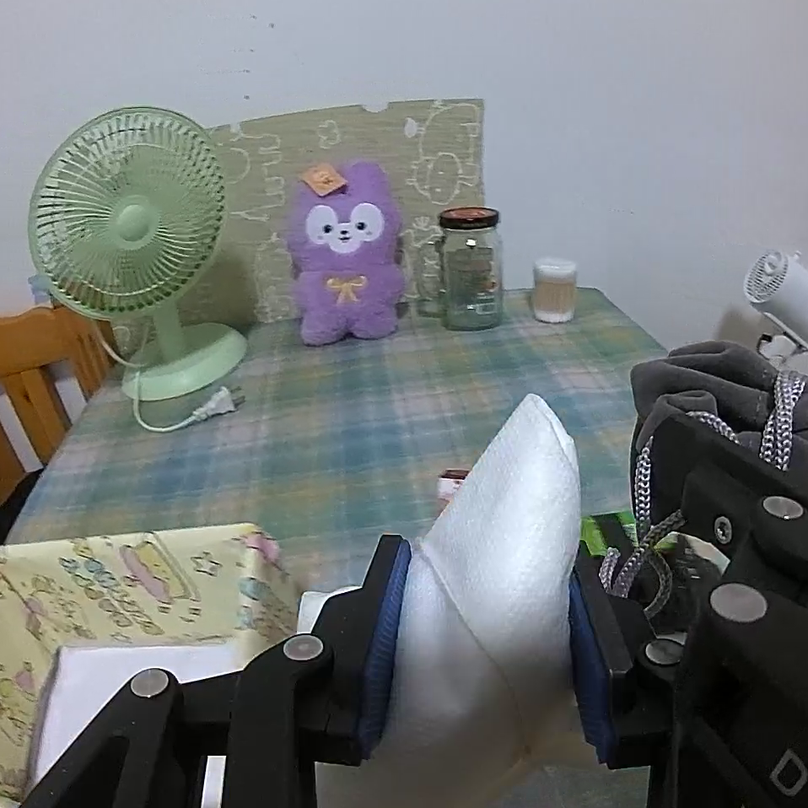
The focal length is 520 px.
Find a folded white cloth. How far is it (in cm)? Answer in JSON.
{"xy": [508, 555], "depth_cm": 9.5}
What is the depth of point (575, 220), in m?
0.706
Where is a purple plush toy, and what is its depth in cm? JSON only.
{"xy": [347, 259], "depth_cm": 56.6}
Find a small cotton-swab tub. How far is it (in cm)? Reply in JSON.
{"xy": [552, 288], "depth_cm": 62.5}
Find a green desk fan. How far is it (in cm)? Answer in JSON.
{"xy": [137, 233], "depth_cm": 38.4}
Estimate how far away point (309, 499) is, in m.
0.384
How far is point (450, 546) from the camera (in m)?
0.104
